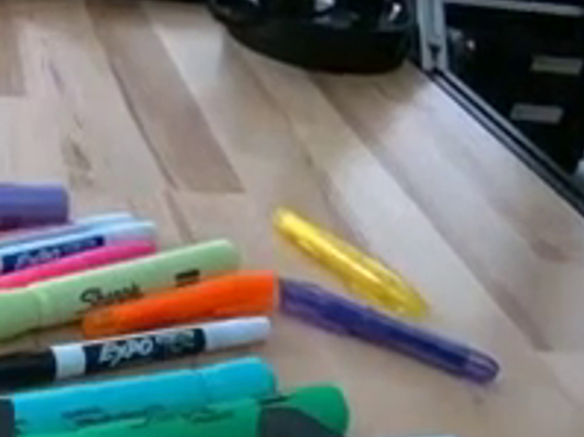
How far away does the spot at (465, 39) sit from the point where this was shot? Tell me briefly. It's roughly 85.0 centimeters from the lens.
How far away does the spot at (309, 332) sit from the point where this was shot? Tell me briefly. It's roughly 39.0 centimeters from the lens.
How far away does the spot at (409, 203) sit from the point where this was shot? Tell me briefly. It's roughly 52.0 centimeters from the lens.
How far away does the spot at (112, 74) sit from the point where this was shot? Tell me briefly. It's roughly 59.2 centimeters from the lens.
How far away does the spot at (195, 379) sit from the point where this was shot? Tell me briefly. It's roughly 32.1 centimeters from the lens.
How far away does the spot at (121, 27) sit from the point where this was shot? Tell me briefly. It's roughly 67.5 centimeters from the lens.
